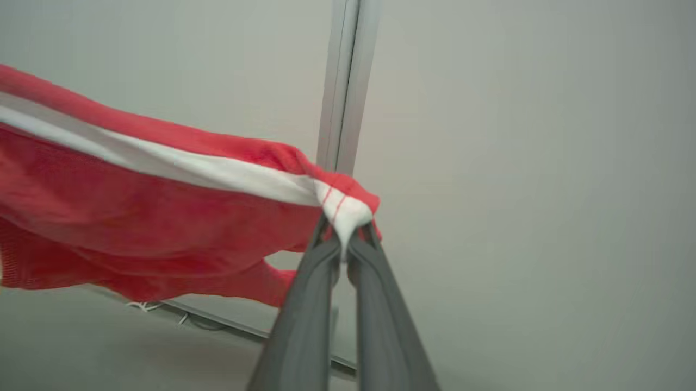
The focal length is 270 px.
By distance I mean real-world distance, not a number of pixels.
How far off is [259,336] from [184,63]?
543 millimetres

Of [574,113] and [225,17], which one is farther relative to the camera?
[225,17]

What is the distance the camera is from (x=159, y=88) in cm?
48.0

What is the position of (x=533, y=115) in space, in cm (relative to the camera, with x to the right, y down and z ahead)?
(26.9, -11.0, 37.7)

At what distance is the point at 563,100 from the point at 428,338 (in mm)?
439

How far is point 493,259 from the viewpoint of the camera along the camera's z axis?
1.398ft

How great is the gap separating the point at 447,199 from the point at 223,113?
40.8cm

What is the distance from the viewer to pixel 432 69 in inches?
15.46

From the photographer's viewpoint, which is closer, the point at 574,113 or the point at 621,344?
the point at 574,113

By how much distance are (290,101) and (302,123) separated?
4.0 cm

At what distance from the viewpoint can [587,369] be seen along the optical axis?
1.402 ft

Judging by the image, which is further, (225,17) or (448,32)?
(225,17)

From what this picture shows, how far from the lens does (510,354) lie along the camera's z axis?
0.450 m

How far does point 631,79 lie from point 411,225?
365 millimetres

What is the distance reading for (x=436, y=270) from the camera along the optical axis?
44.8cm

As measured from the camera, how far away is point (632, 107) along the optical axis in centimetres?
34.9

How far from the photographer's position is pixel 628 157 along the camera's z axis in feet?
1.187

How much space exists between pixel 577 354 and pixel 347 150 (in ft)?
1.705

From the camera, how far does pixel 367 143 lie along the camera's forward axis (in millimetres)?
432

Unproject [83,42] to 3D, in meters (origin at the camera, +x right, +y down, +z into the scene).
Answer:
(-0.512, -0.291, 0.489)

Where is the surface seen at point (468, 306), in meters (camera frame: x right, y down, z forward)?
(0.209, 0.197, 0.449)
